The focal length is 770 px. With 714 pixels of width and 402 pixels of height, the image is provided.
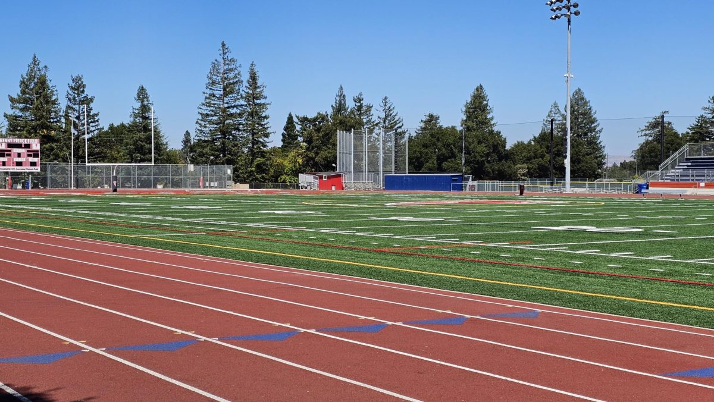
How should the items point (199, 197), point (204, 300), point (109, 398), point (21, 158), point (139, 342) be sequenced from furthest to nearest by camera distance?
point (21, 158), point (199, 197), point (204, 300), point (139, 342), point (109, 398)

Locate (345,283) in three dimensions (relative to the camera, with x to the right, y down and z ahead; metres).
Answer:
(-0.18, 1.25, 11.61)

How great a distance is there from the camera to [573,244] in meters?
18.0

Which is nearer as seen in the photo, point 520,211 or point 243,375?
point 243,375

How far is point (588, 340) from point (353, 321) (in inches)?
98.5

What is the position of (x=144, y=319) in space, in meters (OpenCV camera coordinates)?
(-2.36, 1.32, 8.56)

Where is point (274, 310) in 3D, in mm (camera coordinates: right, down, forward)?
(-988, 1309, 9211)

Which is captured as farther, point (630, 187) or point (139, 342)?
point (630, 187)

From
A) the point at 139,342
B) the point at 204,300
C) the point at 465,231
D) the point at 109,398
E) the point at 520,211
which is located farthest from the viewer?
the point at 520,211

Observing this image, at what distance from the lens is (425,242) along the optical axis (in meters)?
18.7

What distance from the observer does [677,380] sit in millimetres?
6211

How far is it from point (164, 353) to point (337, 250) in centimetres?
986

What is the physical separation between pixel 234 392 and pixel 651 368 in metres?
3.54

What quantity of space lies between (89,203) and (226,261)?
98.0 ft

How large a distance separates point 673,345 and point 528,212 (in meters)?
25.8

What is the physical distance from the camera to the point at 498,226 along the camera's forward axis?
23.8 m

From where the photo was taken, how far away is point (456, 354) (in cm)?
705

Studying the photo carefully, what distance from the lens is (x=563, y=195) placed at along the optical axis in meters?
60.5

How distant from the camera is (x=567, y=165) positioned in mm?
61406

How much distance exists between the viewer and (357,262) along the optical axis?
568 inches

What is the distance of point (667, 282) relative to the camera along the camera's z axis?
12.0 metres

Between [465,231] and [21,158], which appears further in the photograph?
[21,158]

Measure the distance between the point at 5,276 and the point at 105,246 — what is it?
524 centimetres
